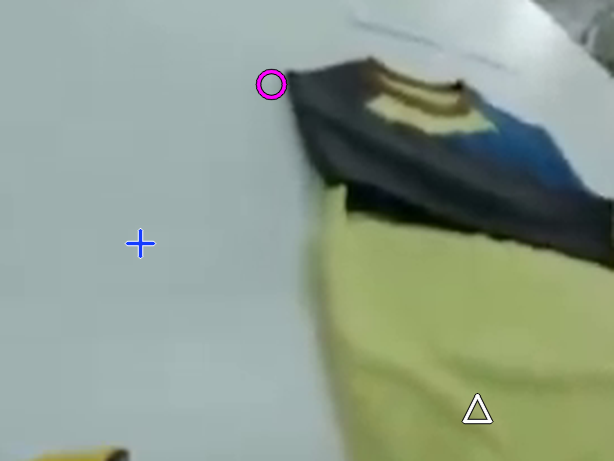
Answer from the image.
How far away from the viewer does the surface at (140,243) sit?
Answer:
10.3 inches or so.
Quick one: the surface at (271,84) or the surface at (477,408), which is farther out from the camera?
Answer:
That would be the surface at (271,84).
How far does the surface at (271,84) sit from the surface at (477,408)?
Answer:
Best guess: 12.3 inches.
